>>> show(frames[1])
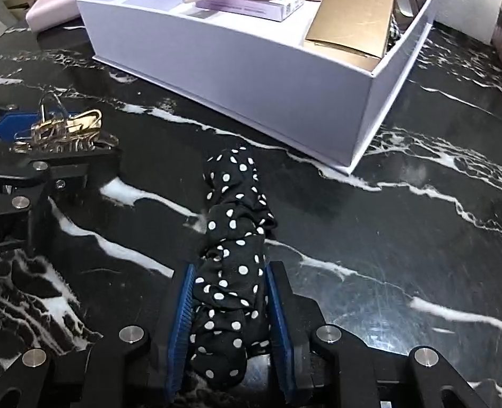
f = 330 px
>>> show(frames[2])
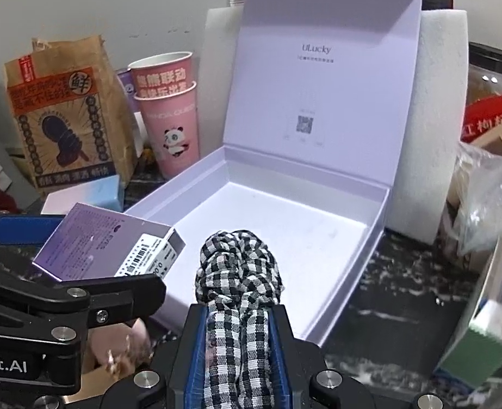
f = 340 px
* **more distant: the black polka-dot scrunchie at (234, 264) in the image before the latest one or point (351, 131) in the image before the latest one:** point (351, 131) in the image before the latest one
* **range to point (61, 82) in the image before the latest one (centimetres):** 22.1
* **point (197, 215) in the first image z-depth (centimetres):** 15.1
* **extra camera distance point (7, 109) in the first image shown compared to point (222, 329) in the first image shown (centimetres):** 4.1
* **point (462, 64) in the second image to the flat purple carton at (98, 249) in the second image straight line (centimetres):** 33.8
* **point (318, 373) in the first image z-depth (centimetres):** 7.1
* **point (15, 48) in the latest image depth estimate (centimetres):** 77.7
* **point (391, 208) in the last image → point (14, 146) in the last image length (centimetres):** 127.5
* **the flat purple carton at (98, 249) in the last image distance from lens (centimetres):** 16.0
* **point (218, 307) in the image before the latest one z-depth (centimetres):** 10.2
